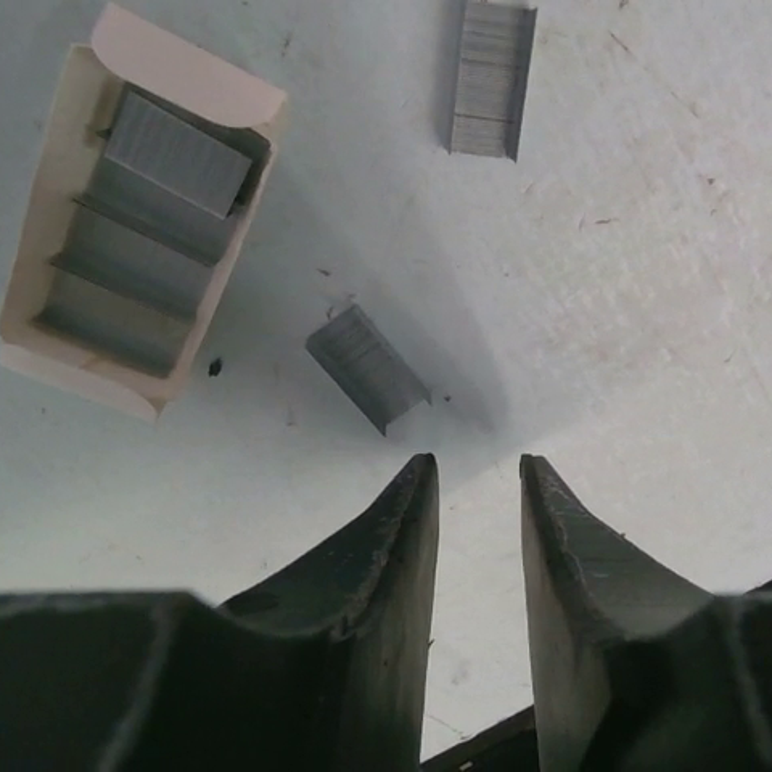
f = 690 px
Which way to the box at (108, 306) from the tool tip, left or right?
left

